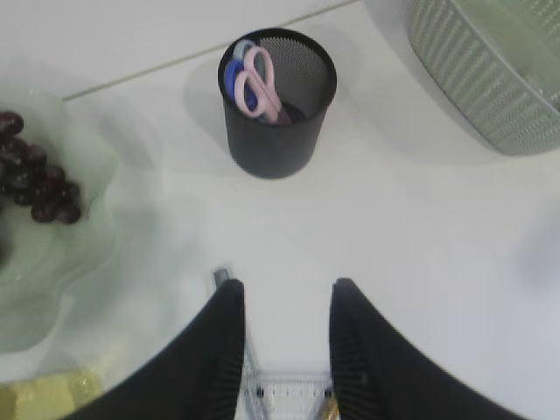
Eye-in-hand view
The end effector points straight at the ruler seen at column 293, row 389 after shifting 6 mm to the right and 183 mm down.
In camera coordinates, the ruler seen at column 293, row 389 has a depth of 329 mm.
